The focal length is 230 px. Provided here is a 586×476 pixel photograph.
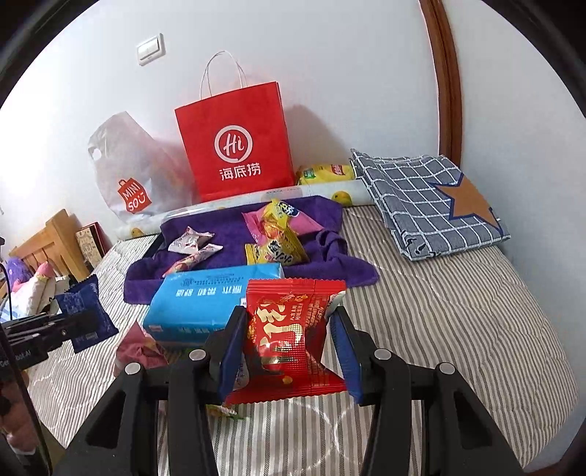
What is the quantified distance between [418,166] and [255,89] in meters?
0.40

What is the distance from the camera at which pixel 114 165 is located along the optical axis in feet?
1.23

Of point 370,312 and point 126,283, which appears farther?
point 126,283

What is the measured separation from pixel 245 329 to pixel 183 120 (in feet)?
1.56

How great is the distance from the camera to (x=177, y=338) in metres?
0.21

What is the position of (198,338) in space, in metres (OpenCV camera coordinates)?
(-0.094, 0.086, 0.207)

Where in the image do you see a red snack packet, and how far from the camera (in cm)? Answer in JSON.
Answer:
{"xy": [289, 330], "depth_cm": 9.4}

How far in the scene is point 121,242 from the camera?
19.75 inches

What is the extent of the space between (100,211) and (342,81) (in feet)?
3.09

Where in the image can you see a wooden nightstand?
(51, 242)

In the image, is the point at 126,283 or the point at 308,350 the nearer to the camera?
the point at 308,350

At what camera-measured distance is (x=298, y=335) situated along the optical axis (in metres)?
0.09

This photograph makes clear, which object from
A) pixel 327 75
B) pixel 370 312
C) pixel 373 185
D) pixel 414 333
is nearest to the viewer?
pixel 414 333

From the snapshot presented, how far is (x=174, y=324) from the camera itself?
7.78 inches

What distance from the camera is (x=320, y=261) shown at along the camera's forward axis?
310 millimetres

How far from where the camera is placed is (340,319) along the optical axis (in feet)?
0.34

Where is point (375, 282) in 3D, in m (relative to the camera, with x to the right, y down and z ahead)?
(0.112, 0.036, 0.278)

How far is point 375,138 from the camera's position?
523 millimetres

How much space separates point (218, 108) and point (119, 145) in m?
0.24
